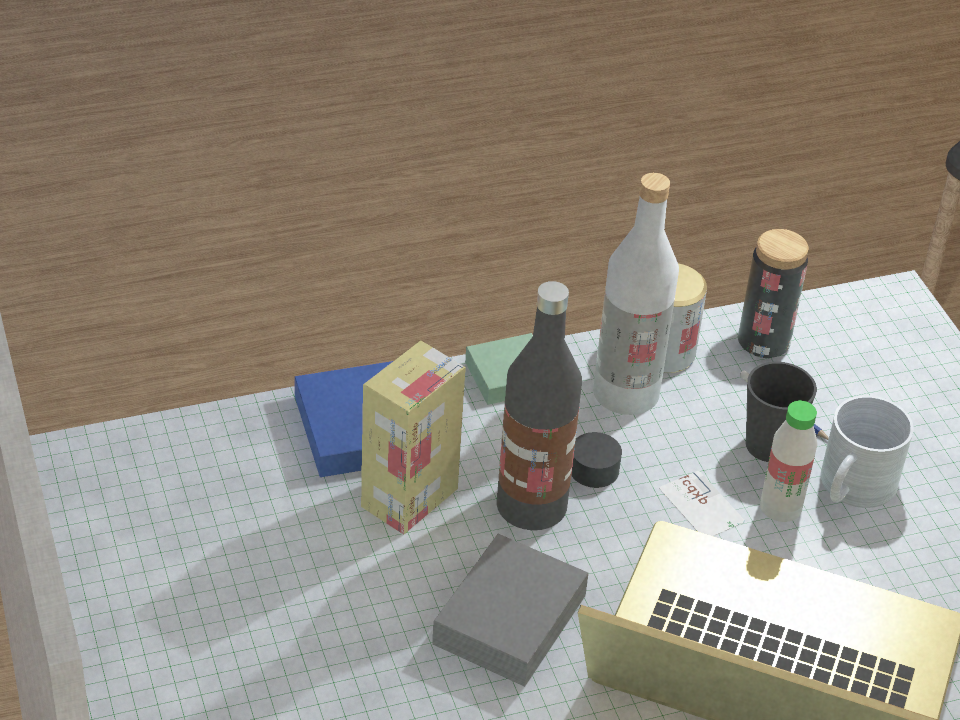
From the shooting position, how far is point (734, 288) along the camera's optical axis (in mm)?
3731

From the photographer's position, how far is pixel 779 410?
214.7 cm

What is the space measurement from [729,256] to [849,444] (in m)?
1.701

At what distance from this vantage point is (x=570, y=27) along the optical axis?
4341 mm

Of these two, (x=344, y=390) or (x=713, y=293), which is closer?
(x=344, y=390)

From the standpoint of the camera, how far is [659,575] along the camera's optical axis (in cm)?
207.1

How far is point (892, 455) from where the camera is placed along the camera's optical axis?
212.2cm

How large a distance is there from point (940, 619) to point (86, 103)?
249.2 cm

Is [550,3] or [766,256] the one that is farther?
[550,3]

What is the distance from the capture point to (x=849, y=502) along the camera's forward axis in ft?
7.126

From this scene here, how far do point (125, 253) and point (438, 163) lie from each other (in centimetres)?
65.3

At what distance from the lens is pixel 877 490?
215.6 centimetres

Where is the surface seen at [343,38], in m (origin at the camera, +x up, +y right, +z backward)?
(0.682, -0.289, -4.266)

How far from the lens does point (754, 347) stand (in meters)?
2.328

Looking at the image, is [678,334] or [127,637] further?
[678,334]

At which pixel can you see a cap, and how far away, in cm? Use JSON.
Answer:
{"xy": [596, 460], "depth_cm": 216.2}

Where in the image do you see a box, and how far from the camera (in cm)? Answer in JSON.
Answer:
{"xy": [411, 436], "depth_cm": 201.7}

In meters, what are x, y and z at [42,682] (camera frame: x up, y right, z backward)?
(-0.227, -0.307, -1.414)

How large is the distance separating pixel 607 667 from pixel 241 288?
6.159 ft
